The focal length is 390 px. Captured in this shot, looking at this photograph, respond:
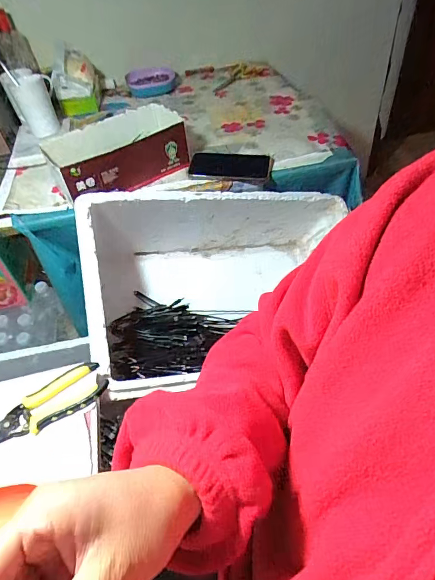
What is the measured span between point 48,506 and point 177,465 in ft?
0.24

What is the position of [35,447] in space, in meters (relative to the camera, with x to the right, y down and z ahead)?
(-0.215, 0.186, 0.466)

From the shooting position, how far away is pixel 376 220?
0.25 meters

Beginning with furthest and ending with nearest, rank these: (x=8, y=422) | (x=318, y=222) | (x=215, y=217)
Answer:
1. (x=318, y=222)
2. (x=215, y=217)
3. (x=8, y=422)

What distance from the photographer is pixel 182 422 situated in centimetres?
25.9

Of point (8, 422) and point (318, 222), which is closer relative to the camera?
point (8, 422)

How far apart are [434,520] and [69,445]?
40.6 cm

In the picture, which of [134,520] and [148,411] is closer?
[134,520]

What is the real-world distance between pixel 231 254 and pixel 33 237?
1.350ft

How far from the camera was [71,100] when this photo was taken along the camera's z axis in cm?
95.0

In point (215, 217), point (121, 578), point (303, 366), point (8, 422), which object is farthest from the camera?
point (215, 217)

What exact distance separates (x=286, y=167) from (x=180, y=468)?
689mm

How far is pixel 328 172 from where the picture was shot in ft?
2.61

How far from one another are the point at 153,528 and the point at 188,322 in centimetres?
52.6

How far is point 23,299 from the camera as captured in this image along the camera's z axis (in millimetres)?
993

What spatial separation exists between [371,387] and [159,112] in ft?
2.38

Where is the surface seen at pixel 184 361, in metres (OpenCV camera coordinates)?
(-0.056, 0.121, 0.670)

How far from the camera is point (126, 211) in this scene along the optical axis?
0.69 metres

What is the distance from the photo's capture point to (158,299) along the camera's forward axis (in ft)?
2.71

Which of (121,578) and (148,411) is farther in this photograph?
(148,411)

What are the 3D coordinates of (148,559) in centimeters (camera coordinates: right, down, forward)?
(-3.6, 14.0, 20.4)

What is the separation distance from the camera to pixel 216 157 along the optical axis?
2.646 feet

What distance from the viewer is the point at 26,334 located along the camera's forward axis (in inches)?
37.55
